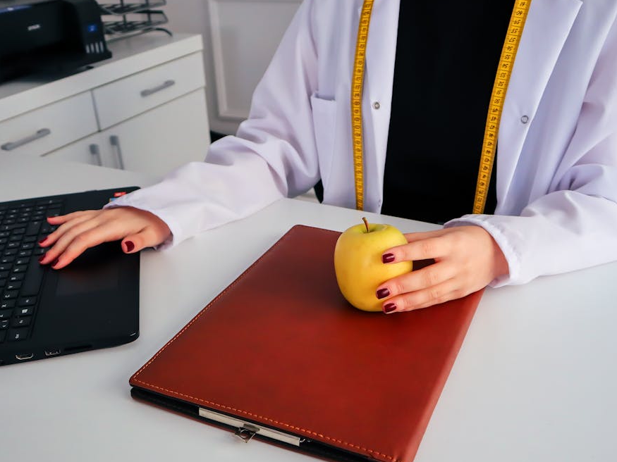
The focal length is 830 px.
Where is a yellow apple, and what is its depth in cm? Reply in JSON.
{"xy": [367, 263], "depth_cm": 73.1}
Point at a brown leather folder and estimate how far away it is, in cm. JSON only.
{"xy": [311, 360], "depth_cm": 69.0}
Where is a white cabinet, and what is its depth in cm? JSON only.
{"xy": [82, 109], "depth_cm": 170.4}
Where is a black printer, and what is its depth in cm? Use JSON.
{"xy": [3, 37], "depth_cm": 159.6}
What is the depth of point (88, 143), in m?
1.746
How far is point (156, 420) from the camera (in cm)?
67.7
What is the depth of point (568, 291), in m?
0.791
